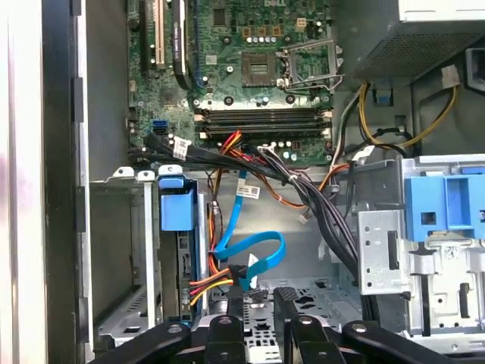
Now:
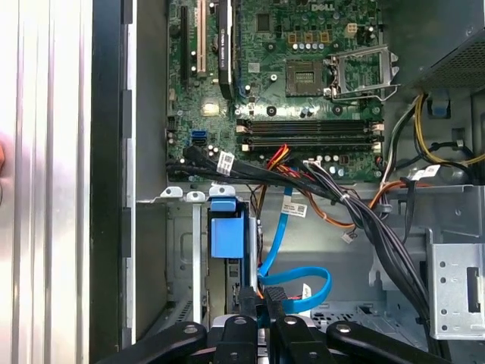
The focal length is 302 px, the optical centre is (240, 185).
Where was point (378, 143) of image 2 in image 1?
[326, 129]
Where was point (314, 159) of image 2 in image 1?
[268, 145]
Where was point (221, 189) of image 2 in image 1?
[170, 168]
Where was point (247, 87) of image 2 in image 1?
[204, 78]
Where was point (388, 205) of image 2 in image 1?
[335, 186]
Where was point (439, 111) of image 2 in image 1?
[383, 100]
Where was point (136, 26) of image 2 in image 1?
[86, 18]
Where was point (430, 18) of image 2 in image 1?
[363, 13]
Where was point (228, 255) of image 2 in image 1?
[177, 228]
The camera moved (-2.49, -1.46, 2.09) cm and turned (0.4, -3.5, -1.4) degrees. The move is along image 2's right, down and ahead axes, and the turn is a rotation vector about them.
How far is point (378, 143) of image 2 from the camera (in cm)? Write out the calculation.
Same point in image 1: (326, 129)
Lens distortion: small
Without the rotation = (326, 129) rotated by (-0.4, 3.5, 1.4) degrees = (348, 132)
Parallax in x = 348 − 378 = -30 px
Pixels from centre = 348 − 240 = 108 px
Depth = (focal length × move right − pixels from centre × move ahead) ÷ parallax = (302 × (-2.49) − 108 × 2.09) ÷ (-30) = (-751.98 − 225.72) ÷ (-30) = -977.7 ÷ (-30) = 32.6 cm
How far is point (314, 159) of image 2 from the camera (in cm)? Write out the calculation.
Same point in image 1: (268, 145)
Lens distortion: small
Without the rotation = (268, 145) rotated by (-0.4, 3.5, 1.4) degrees = (288, 148)
Parallax in x = 288 − 314 = -26 px
Pixels from centre = 288 − 240 = 48 px
Depth = (focal length × move right − pixels from centre × move ahead) ÷ parallax = (302 × (-2.49) − 48 × 2.09) ÷ (-26) = (-751.98 − 100.32) ÷ (-26) = -852.3 ÷ (-26) = 32.8 cm
